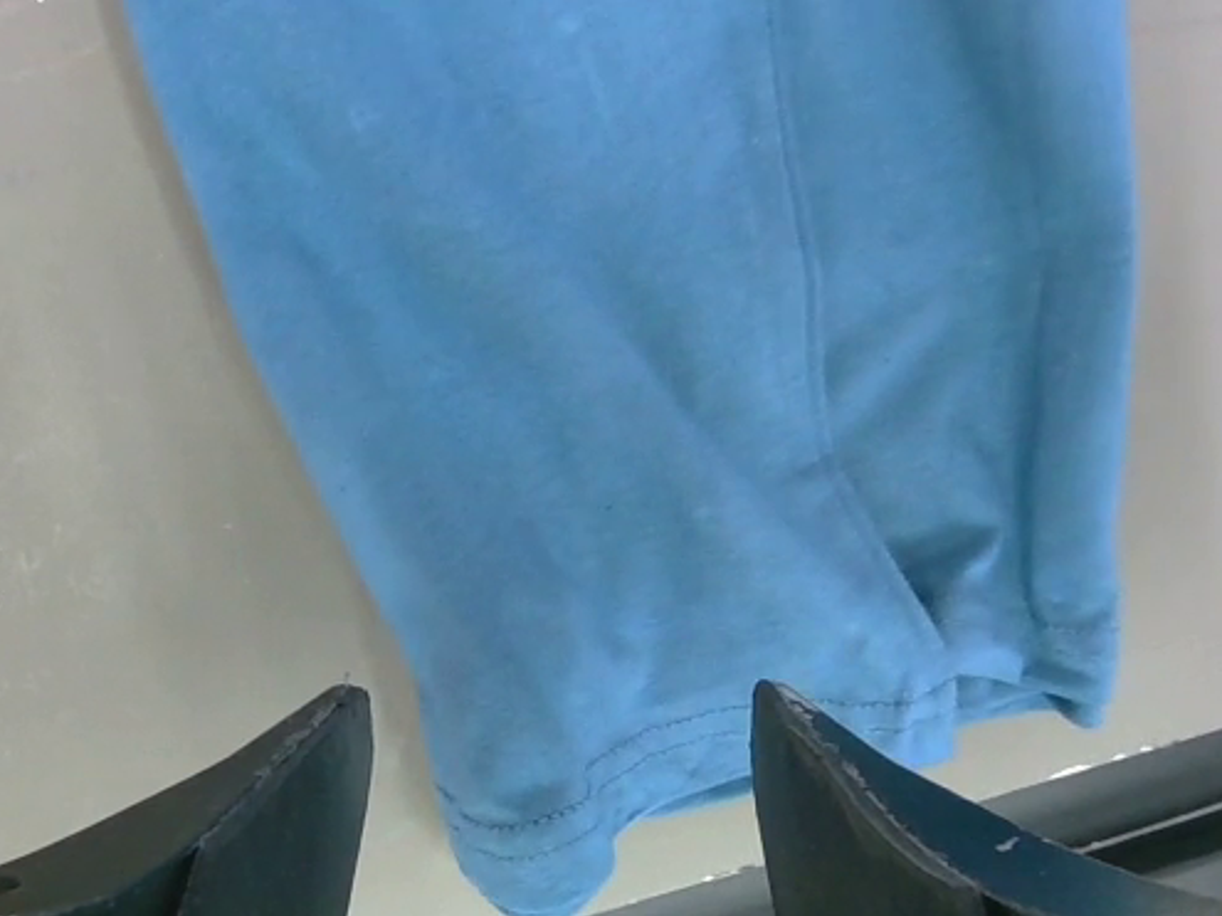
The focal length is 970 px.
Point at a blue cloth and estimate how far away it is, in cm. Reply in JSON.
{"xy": [682, 322], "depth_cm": 19.2}
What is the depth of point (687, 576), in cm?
19.9
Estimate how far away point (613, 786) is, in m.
0.213
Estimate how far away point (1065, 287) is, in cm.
20.7
